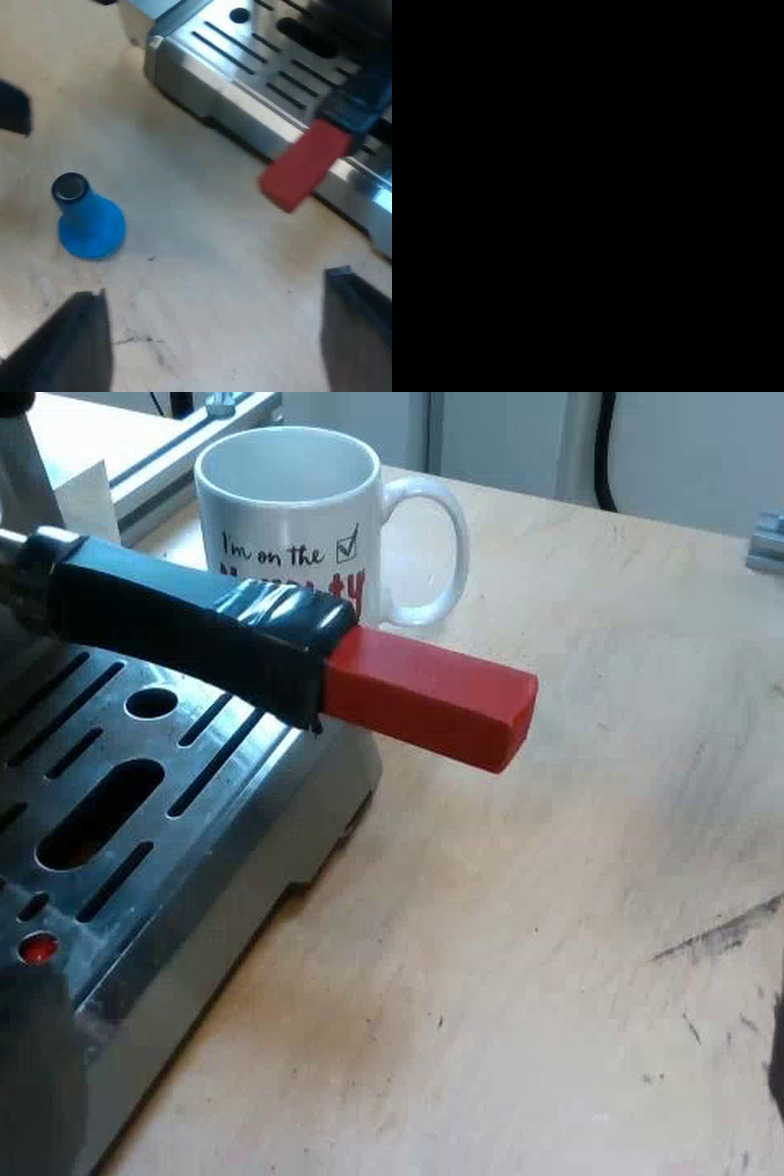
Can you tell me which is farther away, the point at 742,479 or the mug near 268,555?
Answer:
point at 742,479
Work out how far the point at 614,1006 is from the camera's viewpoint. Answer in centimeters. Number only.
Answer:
33.9
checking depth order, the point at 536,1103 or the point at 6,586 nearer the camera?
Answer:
point at 6,586
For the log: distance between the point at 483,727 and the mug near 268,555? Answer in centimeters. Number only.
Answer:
23.8
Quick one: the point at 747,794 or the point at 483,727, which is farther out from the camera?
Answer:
point at 747,794
